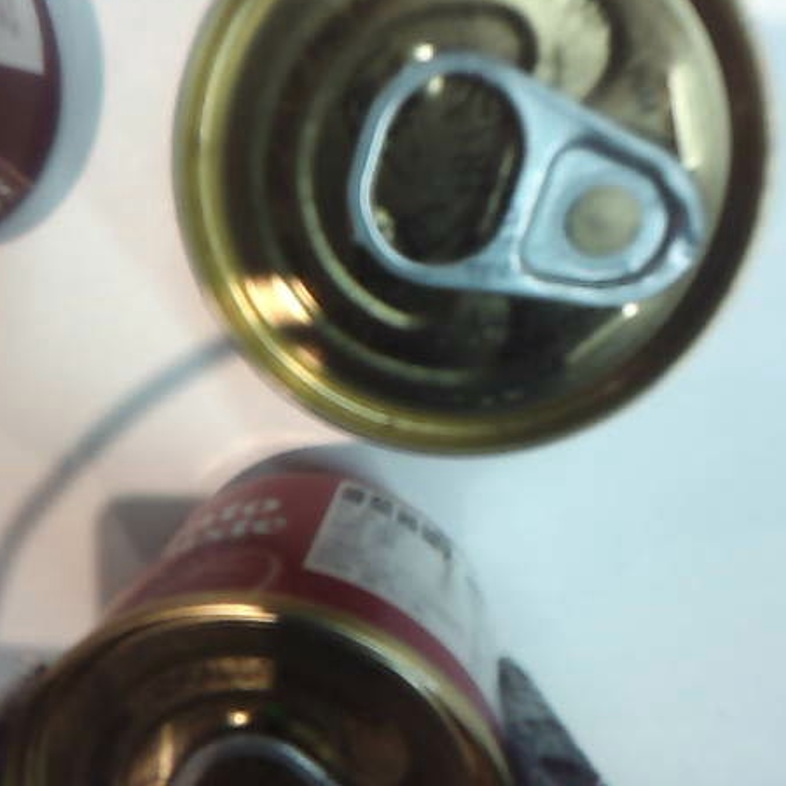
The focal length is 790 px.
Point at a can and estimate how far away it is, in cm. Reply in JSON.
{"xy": [472, 170], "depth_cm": 7.5}
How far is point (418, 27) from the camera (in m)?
0.073
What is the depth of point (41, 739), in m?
0.084
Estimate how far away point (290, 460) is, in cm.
12.4
